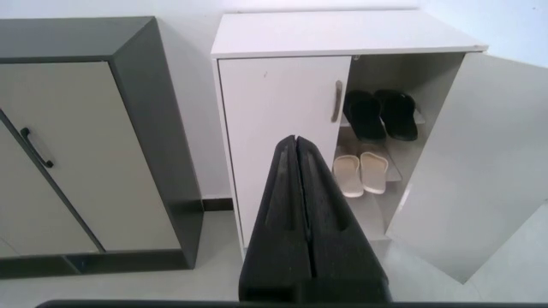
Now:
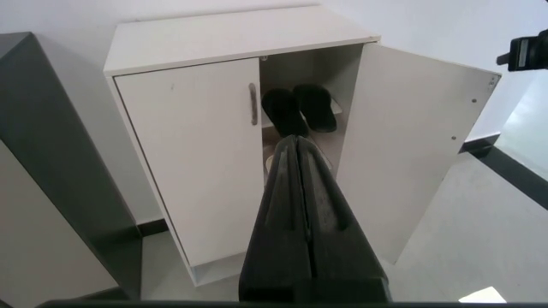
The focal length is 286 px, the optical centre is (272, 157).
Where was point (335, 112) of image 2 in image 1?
[417, 122]
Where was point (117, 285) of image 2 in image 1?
[180, 247]
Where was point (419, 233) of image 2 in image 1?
[489, 271]
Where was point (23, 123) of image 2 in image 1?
[138, 92]
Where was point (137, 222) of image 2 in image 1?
[202, 197]
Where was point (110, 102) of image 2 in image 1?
[202, 83]
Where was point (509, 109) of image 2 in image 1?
out of view
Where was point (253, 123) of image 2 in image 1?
[333, 120]
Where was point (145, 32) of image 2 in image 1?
[247, 23]
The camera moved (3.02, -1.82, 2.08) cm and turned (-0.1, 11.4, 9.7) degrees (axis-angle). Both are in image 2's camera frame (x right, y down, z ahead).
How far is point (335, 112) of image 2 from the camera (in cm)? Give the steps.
Match in image 1: (417, 122)
Lens distortion: small
With the camera's turn undone = (417, 122) rotated by (0.1, -11.4, -9.7) degrees = (344, 106)
Parallax in x = 344 - 335 = 9 px, too small to triangulate
Depth by eye: about 70.7 cm
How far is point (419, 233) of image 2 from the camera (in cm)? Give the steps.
Match in image 1: (489, 271)
Lens distortion: small
With the camera's turn undone = (489, 271) rotated by (0.1, -11.4, -9.7) degrees = (424, 228)
Parallax in x = 424 - 419 = 5 px, too small to triangulate
Depth by eye: about 108.9 cm
